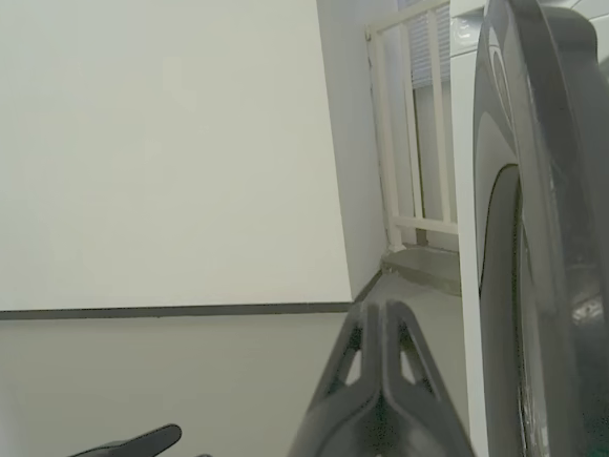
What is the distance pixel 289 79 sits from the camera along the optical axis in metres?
1.506

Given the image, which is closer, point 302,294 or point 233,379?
point 233,379

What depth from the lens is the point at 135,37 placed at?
1.595 metres

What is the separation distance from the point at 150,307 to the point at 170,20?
923 mm

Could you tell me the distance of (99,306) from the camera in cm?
184.9

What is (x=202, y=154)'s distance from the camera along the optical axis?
1.629 metres

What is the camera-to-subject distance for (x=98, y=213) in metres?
1.777

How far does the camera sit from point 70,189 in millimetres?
1788

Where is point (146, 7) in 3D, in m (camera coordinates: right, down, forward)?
(-0.461, -0.648, 1.563)

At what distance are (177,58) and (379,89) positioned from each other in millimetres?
646

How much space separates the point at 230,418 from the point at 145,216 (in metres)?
0.876

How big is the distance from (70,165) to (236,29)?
0.725m

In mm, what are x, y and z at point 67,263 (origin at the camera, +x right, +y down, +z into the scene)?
(-800, 120, 1838)

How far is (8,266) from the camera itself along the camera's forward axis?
1.905 meters

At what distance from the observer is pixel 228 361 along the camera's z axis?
51.99 inches

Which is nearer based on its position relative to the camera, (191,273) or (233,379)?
(233,379)

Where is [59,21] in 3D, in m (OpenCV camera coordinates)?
(-0.749, -0.635, 1.654)

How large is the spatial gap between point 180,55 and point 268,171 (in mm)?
427

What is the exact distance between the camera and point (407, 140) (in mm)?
1768

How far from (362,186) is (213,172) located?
0.481 metres

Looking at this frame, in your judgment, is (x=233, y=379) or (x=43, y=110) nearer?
(x=233, y=379)
